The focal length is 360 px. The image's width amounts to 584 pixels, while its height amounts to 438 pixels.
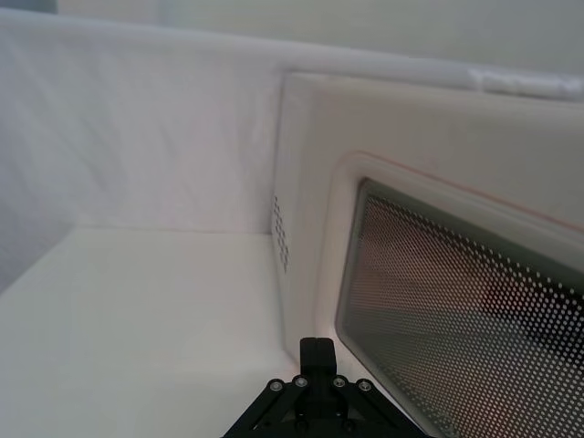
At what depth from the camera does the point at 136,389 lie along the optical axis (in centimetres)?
29.4

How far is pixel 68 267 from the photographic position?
441 millimetres

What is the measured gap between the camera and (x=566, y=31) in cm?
66.3

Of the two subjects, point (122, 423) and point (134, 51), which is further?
point (134, 51)

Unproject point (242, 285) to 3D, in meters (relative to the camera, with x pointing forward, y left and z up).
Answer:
(0.451, 0.066, -0.082)

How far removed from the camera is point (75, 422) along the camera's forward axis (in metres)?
0.262

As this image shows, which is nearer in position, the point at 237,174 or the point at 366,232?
the point at 366,232

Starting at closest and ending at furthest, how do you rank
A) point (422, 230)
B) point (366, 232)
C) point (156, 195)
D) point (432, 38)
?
point (422, 230) < point (366, 232) < point (156, 195) < point (432, 38)

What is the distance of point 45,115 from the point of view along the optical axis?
48.6 centimetres

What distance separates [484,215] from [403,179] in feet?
0.165

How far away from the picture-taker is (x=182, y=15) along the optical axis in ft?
1.844

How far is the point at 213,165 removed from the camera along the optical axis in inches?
21.46

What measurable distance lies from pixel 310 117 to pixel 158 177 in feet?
1.175

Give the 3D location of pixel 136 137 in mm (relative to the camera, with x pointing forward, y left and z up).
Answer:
(514, 226, 117)

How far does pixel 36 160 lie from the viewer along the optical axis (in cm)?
50.7

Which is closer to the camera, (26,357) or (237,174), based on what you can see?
(26,357)

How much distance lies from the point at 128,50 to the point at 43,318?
1.116 feet

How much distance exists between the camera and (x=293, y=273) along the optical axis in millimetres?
315

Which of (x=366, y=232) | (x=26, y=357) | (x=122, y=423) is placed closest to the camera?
(x=366, y=232)

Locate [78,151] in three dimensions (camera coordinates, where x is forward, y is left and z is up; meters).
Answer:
(0.511, 0.308, 0.096)

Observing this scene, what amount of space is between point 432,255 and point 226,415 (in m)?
0.207

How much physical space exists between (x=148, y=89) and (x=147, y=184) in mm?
137

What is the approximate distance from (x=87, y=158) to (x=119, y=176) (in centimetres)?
4.9
